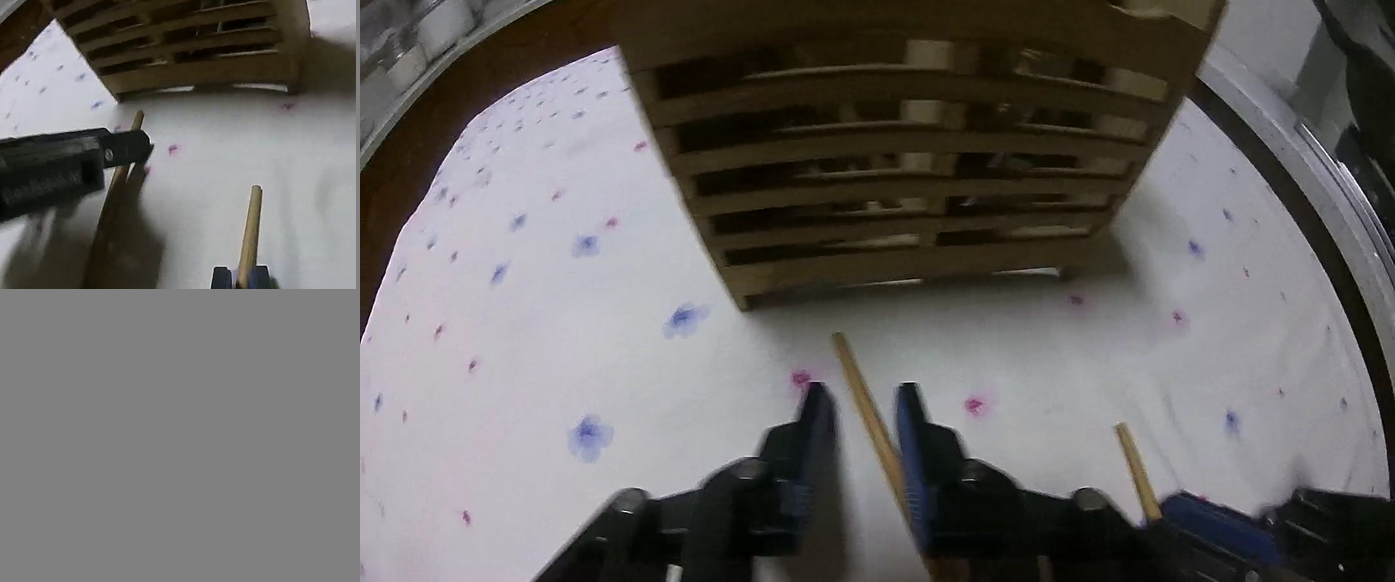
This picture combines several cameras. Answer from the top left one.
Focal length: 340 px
Work out how far the wooden utensil holder near <197, 2> is from the camera's viewpoint.
6.5 inches
Does the surface at <174, 126> or the surface at <290, 26> sit farther from the camera?
the surface at <174, 126>
For my depth test, please say which of the surface at <257, 279> and the surface at <80, 229> is the farther object.
the surface at <80, 229>
I want the one farther from the camera, the surface at <176, 146> or the surface at <34, 12>.
the surface at <34, 12>
Is the surface at <278, 244> at less than 2.1 inches from the camera?
no
Calculate the distance from the wooden utensil holder near <197, 2> to the surface at <176, 146>.
3.2 inches
Quick check: how far is the surface at <34, 12> from the surface at <80, 229>?
52.9 inches
